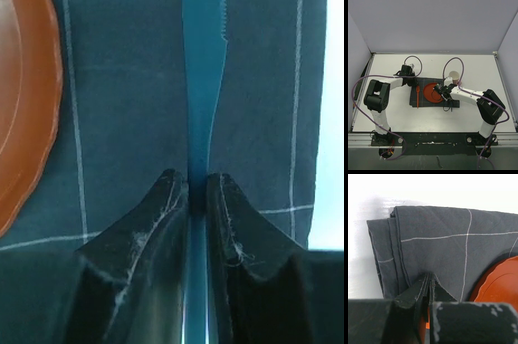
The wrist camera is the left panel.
Tell me the distance from the viewpoint to the knife seen at x=199, y=34. [centimetres] A rough figure will do.
Answer:
13
Tell me the distance from the viewpoint to the point at x=74, y=97. [centimetres] A rough figure will do.
Answer:
16
Tell me the distance from the viewpoint to the point at x=278, y=119. [centimetres] A rough figure will do.
Answer:
18
Tell me the distance from the viewpoint to the point at x=307, y=112. [centimetres] A rough figure will do.
Answer:
18
Tell me the distance from the viewpoint to the point at x=339, y=123. [centimetres] A rough figure will do.
Answer:
20
Tell me the distance from the viewpoint to the point at x=209, y=123. [centimetres] A rough figure will do.
Answer:
14
Need depth of the point at x=153, y=195 from the camera. [centimetres] A rough figure will do.
Answer:
12
Camera-to-point at x=211, y=44 range? [centimetres] A rough figure will do.
Answer:
13
